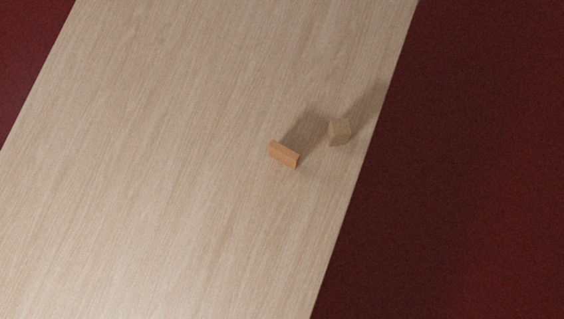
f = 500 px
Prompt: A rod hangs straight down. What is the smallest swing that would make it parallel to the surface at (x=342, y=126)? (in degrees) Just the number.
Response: 90

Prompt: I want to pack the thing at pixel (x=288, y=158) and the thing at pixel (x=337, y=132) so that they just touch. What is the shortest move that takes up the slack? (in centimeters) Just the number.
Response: 8.0

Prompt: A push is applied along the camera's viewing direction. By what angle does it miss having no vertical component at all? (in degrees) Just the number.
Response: 78

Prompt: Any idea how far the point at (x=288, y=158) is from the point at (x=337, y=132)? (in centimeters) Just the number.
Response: 11.6

